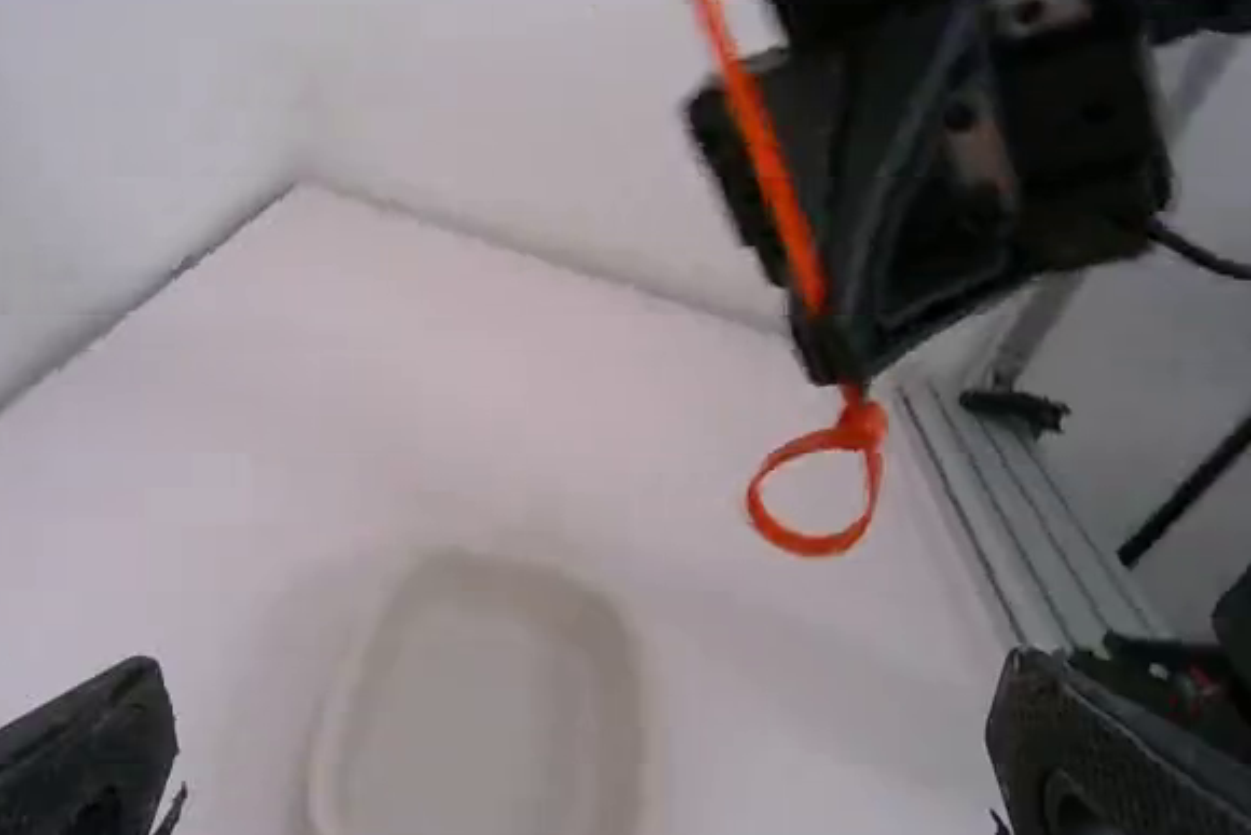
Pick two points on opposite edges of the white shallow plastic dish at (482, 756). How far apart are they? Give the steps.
Actual span ~ 15.1 cm
Edges: (322, 727), (652, 727)
Span in pixels = 652 - 322 = 330 px
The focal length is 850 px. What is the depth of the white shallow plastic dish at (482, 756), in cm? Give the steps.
Depth = focal length * actual span / span in pixels = 850 * 15.1 / 330 = 38.9 cm
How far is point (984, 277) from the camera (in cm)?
17.6
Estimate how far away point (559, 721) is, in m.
0.423
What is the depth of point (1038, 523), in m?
0.693
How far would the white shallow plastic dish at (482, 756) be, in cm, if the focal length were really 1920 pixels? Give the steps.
Depth = focal length * actual span / span in pixels = 1920 * 15.1 / 330 = 87.9 cm
